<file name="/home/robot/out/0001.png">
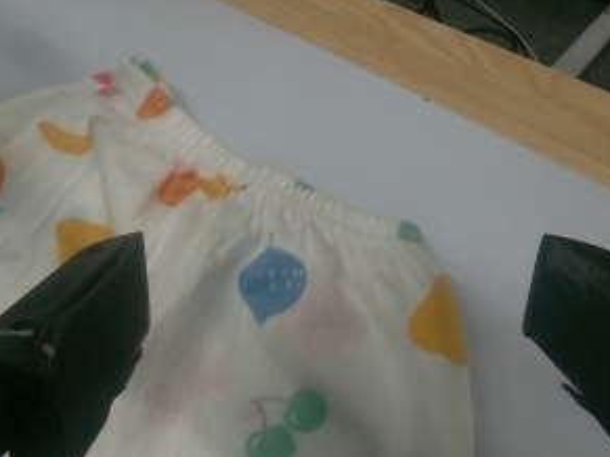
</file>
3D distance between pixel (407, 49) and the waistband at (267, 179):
0.158 m.
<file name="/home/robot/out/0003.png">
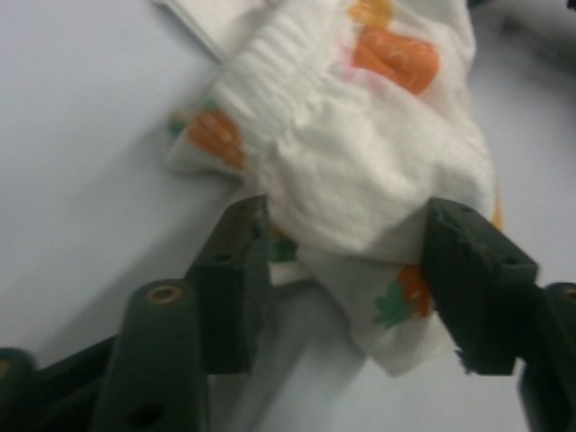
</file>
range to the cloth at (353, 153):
0.099 m.
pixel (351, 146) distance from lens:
0.099 m.
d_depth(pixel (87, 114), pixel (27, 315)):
0.025 m.
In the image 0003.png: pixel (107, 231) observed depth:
0.116 m.
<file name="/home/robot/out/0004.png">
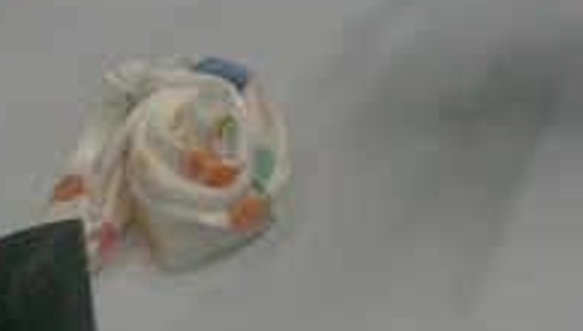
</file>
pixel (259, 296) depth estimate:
0.261 m.
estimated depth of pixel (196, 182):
0.257 m.
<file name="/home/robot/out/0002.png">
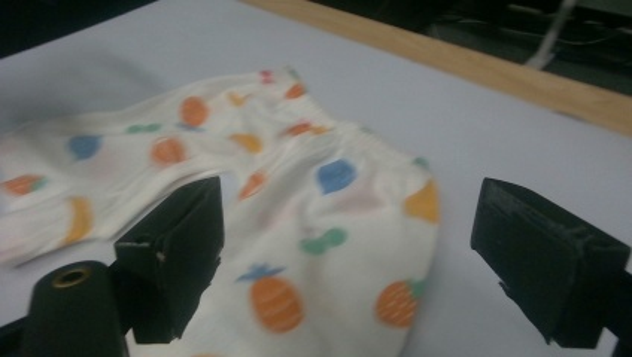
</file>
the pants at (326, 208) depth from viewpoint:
0.220 m.
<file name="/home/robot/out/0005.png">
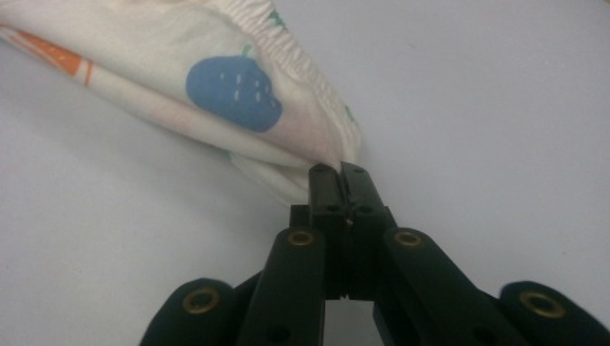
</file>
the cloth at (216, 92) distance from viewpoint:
0.099 m.
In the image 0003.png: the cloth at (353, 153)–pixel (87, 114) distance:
0.087 m.
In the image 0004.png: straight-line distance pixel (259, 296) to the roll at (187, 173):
0.056 m.
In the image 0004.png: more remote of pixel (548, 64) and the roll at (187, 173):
Pixel (548, 64).
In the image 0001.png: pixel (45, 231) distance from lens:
0.197 m.
